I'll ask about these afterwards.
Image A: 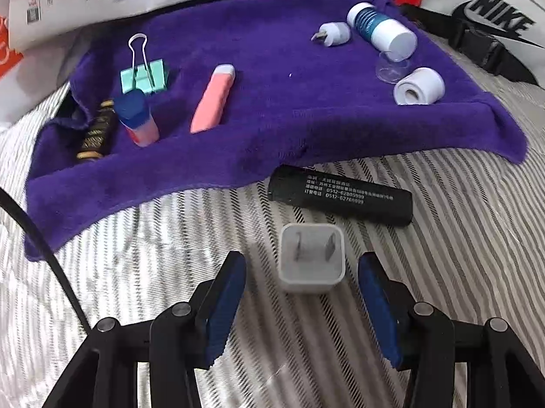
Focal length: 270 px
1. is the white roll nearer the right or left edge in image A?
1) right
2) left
1
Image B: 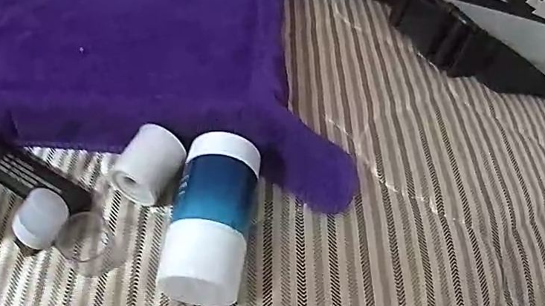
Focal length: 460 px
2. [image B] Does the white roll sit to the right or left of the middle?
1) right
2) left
2
